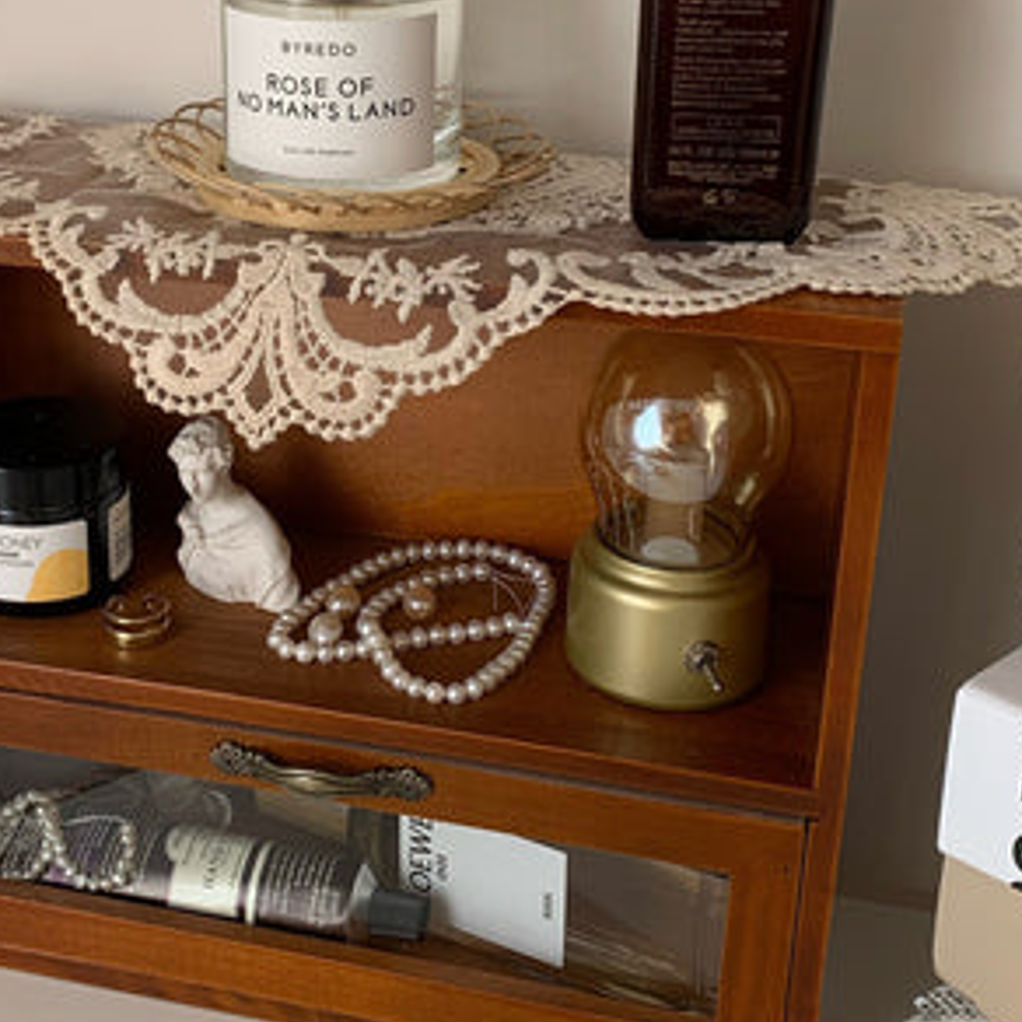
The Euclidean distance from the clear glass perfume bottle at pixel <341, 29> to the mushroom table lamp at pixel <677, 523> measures 18.2 centimeters.
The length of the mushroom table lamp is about 11.0 centimeters.
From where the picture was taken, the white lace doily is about 81.7 centimeters away.
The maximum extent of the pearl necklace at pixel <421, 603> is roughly 9.1 centimeters.
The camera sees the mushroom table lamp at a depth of 88.2 centimeters.
